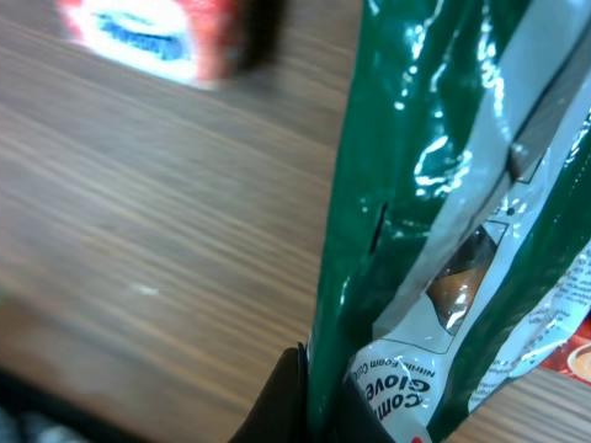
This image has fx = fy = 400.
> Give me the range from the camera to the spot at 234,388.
Approx. 9.3 in
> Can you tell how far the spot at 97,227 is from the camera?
Approx. 8.3 in
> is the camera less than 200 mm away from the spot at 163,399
No
